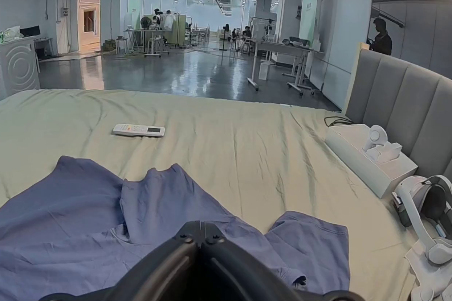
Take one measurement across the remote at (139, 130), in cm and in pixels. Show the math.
Physical size ~ 15.9 cm
Opposite edges: (113, 129), (164, 132)
Size in the image = sqrt((164 - 113)**2 + (132 - 129)**2) = 51 px
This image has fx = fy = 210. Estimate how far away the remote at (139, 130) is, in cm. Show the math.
Depth = focal length * physical size / size in the image = 210 * 15.9 / 51 = 65.5 cm
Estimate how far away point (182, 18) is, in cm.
600.3
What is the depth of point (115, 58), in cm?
509.9
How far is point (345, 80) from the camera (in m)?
2.300
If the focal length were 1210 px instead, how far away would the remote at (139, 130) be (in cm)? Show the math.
Depth = focal length * physical size / size in the image = 1210 * 15.9 / 51 = 377.2 cm
